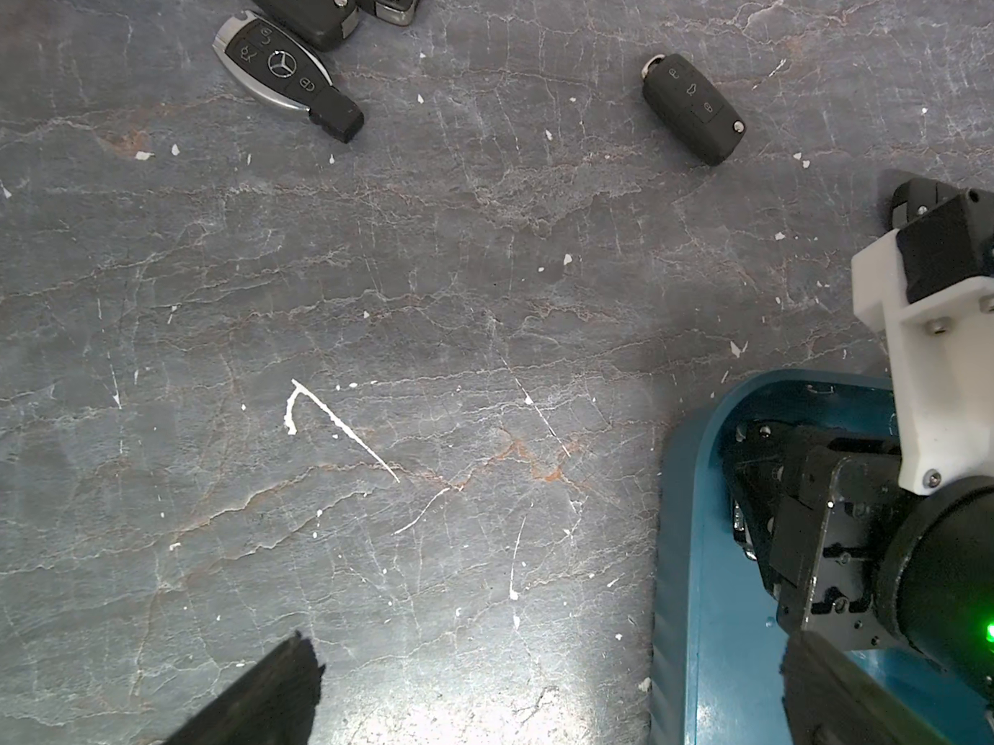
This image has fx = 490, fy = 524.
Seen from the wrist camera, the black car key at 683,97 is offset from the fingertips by 7.7 centimetres right.
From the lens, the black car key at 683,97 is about 27.9 centimetres away.
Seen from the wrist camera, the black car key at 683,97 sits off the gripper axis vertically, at 10.6 centimetres up.
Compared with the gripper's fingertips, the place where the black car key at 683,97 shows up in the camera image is higher.
